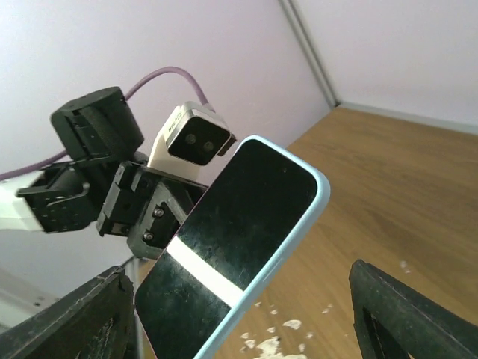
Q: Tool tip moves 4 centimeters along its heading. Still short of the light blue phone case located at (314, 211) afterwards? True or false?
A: True
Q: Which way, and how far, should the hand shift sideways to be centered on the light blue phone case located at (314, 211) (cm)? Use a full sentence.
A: The lateral shift required before the jaws line up with the light blue phone case located at (314, 211) is 3.7 centimeters to the right.
